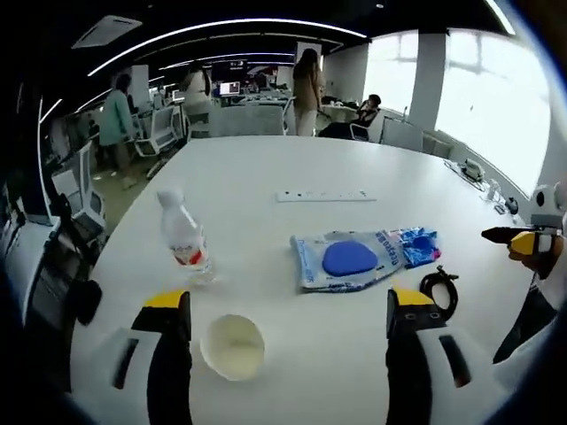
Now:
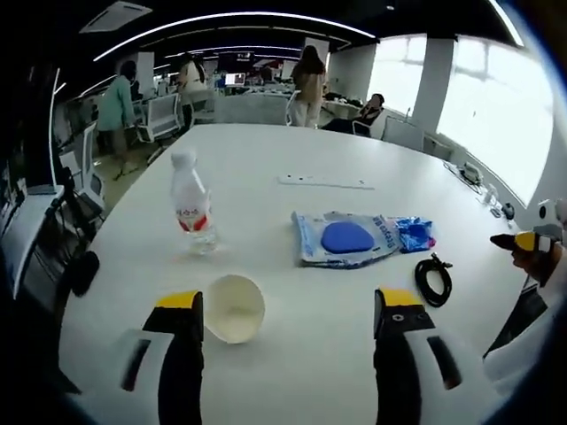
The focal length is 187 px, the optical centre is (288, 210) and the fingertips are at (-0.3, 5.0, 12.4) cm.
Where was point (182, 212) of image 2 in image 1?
[175, 248]
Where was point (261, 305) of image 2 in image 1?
[260, 344]
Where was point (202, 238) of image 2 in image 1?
[199, 270]
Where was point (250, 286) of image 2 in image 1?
[249, 325]
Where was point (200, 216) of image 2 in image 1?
[194, 251]
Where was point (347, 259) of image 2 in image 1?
[350, 282]
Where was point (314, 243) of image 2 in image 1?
[315, 268]
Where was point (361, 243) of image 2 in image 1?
[364, 262]
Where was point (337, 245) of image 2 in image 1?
[340, 267]
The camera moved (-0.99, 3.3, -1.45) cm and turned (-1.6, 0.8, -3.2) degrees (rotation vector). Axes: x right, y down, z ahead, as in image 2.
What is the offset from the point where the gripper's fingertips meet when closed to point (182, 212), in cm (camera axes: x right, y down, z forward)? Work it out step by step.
Match in image 1: (175, 248)
Lens distortion: too large to triangulate
Depth by eye ≈ 21.8 cm
Right of the camera ≈ -14.0 cm
Down from the camera ≈ 0.2 cm
From the fingertips = (right, down, depth) − fingertips = (-14.0, 0.2, 21.8) − (-0.3, 5.0, 12.4) = (-13.7, -4.8, 9.4) cm
Between the fingers? no
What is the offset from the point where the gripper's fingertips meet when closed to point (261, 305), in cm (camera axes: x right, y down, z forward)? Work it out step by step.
Match in image 1: (260, 344)
Lens distortion: too large to triangulate
Depth by eye ≈ 18.1 cm
Right of the camera ≈ -3.0 cm
Down from the camera ≈ 10.2 cm
From the fingertips = (right, down, depth) − fingertips = (-3.0, 10.2, 18.1) − (-0.3, 5.0, 12.4) = (-2.7, 5.2, 5.7) cm
Between the fingers? no
